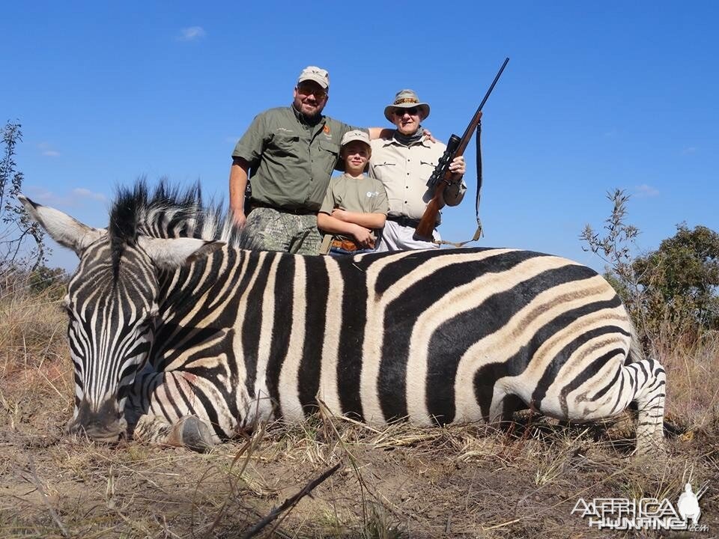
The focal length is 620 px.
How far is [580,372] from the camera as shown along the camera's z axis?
3.66 metres

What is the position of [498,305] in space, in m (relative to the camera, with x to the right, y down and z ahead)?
(0.85, 0.22, 3.81)

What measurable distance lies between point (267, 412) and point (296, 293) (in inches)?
30.3

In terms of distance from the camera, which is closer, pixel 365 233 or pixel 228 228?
pixel 228 228

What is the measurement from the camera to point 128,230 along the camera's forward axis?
11.8 feet

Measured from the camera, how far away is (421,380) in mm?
3742

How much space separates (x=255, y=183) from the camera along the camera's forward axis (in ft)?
20.1

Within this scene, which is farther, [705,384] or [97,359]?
[705,384]

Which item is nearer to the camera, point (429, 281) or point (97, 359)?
point (97, 359)

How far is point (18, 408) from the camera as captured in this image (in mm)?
4352

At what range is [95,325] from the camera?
3291mm

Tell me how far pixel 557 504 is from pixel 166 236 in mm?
2805

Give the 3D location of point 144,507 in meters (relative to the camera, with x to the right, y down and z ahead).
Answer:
(-0.94, 1.03, 2.70)

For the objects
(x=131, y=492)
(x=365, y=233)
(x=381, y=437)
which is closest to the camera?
(x=131, y=492)

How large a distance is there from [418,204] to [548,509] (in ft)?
12.0

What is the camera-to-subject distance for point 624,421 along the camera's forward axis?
168 inches

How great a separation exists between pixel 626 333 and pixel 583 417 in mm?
607

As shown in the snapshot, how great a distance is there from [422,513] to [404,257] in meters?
1.81

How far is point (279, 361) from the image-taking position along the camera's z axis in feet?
12.6

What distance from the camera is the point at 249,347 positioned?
3855mm

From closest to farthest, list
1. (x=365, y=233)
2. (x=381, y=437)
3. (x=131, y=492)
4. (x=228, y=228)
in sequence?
(x=131, y=492), (x=381, y=437), (x=228, y=228), (x=365, y=233)

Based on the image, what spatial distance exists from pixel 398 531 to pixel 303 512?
0.47 metres

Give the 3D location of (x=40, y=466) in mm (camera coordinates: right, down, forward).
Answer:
(-1676, 1036, 3260)
